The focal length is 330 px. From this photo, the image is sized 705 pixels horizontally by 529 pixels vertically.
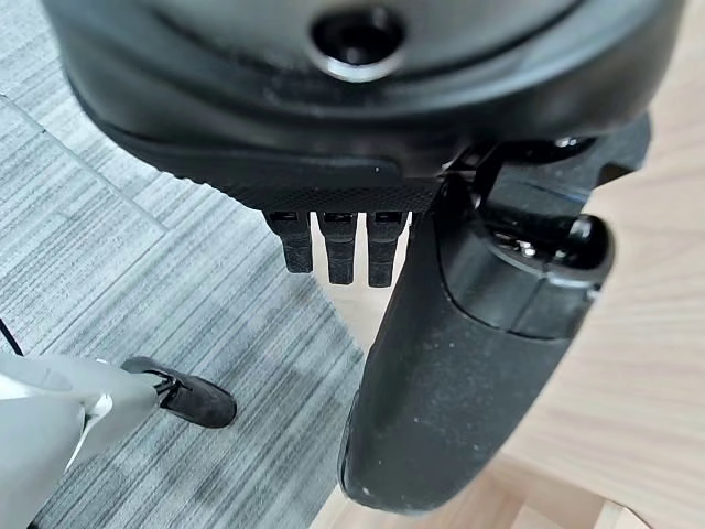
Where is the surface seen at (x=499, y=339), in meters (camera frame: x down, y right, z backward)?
(0.011, 0.024, -0.060)

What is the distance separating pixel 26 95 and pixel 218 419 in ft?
1.920

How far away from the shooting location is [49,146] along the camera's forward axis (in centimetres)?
50.6

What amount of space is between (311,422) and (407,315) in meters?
0.595

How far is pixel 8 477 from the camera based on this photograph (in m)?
0.167

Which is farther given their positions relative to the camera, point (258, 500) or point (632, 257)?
point (258, 500)

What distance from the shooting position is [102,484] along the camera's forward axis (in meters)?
0.500

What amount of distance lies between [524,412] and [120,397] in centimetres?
38.9

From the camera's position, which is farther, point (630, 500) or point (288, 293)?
point (288, 293)

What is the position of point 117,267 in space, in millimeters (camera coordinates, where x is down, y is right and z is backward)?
(-16, -388, -519)

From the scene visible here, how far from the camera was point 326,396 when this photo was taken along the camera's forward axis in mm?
608

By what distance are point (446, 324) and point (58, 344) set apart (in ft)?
2.104

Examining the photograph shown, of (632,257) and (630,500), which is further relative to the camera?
(630,500)

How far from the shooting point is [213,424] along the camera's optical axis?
0.541 metres

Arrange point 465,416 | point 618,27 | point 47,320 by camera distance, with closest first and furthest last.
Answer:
point 618,27, point 465,416, point 47,320

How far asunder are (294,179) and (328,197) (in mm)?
26

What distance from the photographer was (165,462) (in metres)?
0.525

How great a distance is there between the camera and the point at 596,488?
24.7 cm

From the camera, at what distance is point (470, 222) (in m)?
0.056

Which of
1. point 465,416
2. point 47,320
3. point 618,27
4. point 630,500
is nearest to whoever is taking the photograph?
point 618,27

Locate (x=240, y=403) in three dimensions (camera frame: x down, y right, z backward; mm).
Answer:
(213, -214, -563)

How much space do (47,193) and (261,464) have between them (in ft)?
1.778

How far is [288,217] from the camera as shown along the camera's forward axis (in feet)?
0.440
